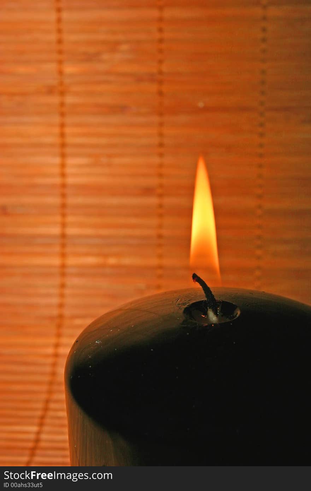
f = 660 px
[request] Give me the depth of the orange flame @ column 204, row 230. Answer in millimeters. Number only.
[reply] 195
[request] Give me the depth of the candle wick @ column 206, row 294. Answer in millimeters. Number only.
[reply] 165
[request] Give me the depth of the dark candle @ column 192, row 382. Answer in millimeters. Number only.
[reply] 142
